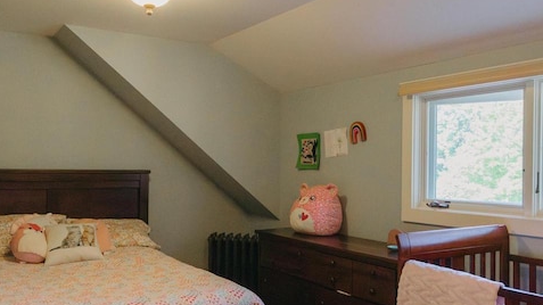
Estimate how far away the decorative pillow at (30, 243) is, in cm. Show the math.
Edges: (28, 222), (28, 264)
Real size ~ 24.5 cm
Size in the image = 264 - 222 = 42 px
Focal length ~ 570 px
Distance from the camera = focal length * real size / size in the image = 570 * 24.5 / 42 = 332.5 cm
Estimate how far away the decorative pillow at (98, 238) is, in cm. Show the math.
Edges: (74, 218), (110, 251)
Real size ~ 31.8 cm
Size in the image = sqrt((110 - 74)**2 + (251 - 218)**2) = 49 px
Distance from the camera = focal length * real size / size in the image = 570 * 31.8 / 49 = 369.9 cm
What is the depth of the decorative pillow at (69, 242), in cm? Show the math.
Edges: (46, 254), (102, 254)
Real size ~ 33.9 cm
Size in the image = 102 - 46 = 56 px
Distance from the camera = focal length * real size / size in the image = 570 * 33.9 / 56 = 345.1 cm
